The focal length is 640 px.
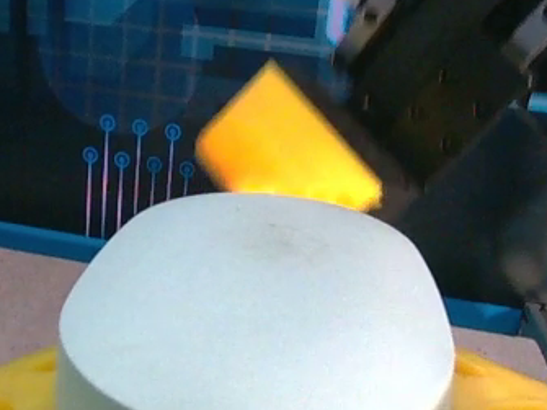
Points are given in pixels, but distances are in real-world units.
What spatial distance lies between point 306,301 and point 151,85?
0.62m

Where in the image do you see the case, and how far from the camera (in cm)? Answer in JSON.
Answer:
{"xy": [253, 366], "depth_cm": 5.5}

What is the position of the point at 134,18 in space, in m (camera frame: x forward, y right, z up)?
(0.631, -0.142, 0.190)

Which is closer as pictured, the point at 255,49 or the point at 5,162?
the point at 255,49

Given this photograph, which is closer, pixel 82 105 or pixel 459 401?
pixel 459 401

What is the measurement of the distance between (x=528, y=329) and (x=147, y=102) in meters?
0.44

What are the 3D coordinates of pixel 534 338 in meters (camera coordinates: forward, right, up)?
(0.623, 0.246, -0.125)

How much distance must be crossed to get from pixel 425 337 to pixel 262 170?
4.62 inches

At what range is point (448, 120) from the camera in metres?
0.20

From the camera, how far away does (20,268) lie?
61.8cm

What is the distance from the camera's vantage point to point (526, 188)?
0.63m

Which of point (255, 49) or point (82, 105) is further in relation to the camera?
point (82, 105)

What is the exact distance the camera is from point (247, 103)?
193mm

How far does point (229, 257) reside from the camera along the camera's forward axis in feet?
0.23

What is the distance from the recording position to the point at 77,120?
67.7 centimetres

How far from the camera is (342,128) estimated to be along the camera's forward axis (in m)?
0.21

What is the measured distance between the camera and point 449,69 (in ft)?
0.65
